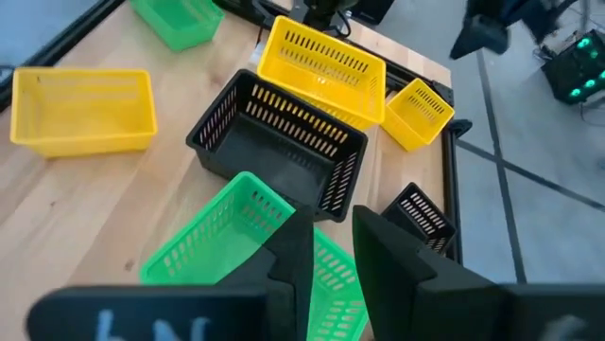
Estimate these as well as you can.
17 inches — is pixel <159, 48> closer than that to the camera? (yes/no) no
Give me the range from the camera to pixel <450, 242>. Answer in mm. I'd estimate 506 millimeters.
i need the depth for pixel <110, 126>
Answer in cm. 44.9 centimeters or so.
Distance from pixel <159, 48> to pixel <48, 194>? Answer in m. They're about 0.310 meters apart.
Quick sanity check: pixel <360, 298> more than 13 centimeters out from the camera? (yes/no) yes
